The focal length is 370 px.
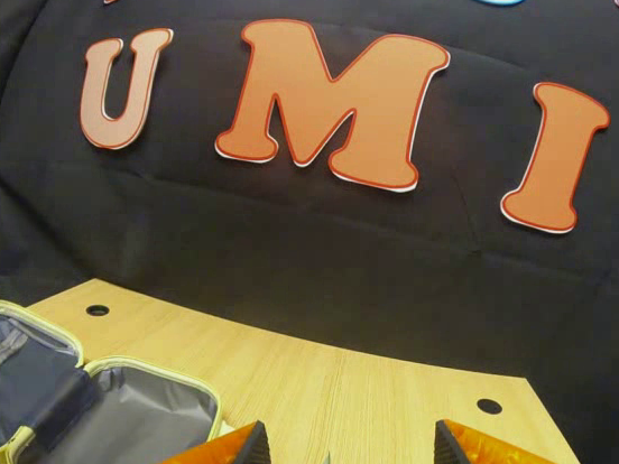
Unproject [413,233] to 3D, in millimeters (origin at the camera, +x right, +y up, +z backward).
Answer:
(175, -1, -596)

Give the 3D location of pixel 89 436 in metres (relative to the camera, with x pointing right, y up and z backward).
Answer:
(-0.292, -0.277, -0.322)

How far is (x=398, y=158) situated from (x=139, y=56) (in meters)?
0.59

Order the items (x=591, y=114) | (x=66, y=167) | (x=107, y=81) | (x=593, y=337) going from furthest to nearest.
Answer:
(x=66, y=167) > (x=107, y=81) > (x=593, y=337) > (x=591, y=114)

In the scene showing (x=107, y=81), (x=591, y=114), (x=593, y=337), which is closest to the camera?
(x=591, y=114)

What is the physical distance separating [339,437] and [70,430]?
377 millimetres

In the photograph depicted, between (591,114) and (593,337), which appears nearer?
(591,114)

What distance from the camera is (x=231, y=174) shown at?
2.111ft

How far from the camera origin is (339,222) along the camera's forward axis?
0.62 m

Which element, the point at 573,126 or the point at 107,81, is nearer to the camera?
the point at 573,126

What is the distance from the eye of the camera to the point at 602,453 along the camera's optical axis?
556mm

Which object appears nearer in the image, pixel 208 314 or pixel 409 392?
pixel 409 392

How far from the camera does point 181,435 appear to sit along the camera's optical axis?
383 mm

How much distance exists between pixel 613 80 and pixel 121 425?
3.320ft

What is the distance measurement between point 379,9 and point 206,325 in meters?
0.76

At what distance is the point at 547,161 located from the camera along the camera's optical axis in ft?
1.65

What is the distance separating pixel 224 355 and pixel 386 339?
0.31 m

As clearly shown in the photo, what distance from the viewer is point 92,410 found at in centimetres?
37.2

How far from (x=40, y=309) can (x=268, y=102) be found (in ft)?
2.19

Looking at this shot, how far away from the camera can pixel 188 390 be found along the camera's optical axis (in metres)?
0.43

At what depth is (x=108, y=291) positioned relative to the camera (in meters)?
0.76

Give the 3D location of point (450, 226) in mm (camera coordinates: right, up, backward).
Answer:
(235, 13, -578)

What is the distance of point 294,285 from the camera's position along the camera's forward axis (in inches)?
26.68
